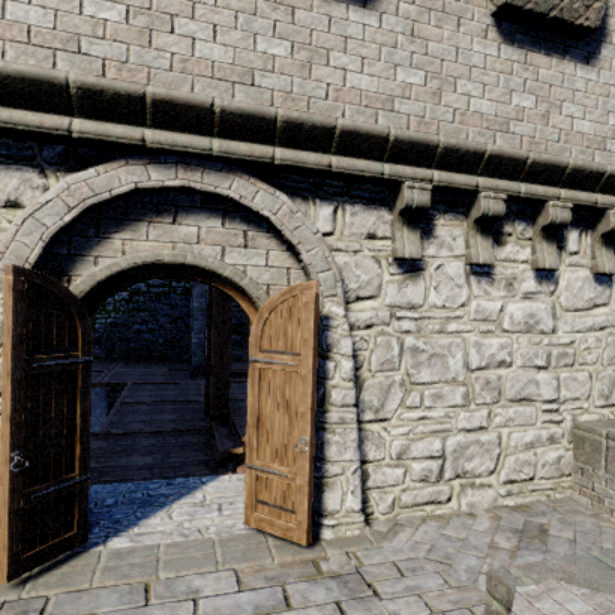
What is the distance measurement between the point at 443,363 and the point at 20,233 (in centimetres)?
460

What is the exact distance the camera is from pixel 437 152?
17.5 ft

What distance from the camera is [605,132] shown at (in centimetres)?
591

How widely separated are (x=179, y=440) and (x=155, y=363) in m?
11.8

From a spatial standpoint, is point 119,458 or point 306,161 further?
point 119,458

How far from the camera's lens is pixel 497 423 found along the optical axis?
5.97 metres

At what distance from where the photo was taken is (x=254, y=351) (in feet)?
17.0

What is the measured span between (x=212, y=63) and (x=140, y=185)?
134 centimetres

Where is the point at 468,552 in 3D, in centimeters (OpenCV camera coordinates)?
(168, 254, 478)

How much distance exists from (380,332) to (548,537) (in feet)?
9.72

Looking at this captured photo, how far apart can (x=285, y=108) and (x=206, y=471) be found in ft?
17.1

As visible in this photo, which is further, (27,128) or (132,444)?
(132,444)

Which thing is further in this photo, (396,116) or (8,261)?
(396,116)

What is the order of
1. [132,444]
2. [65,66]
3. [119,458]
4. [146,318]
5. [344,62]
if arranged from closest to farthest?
1. [65,66]
2. [344,62]
3. [119,458]
4. [132,444]
5. [146,318]

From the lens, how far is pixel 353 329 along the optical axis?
5.47 m

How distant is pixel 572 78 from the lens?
18.9ft

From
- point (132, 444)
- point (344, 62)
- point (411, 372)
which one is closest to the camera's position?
point (344, 62)

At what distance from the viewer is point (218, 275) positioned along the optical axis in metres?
5.23

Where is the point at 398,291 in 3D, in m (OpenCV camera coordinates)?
(1.09, -0.18, 5.61)

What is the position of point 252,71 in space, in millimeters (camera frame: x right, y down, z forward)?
(-514, -2292, 4791)

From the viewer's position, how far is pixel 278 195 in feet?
16.7

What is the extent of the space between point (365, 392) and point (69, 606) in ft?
10.9

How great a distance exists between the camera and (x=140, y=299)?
867 inches
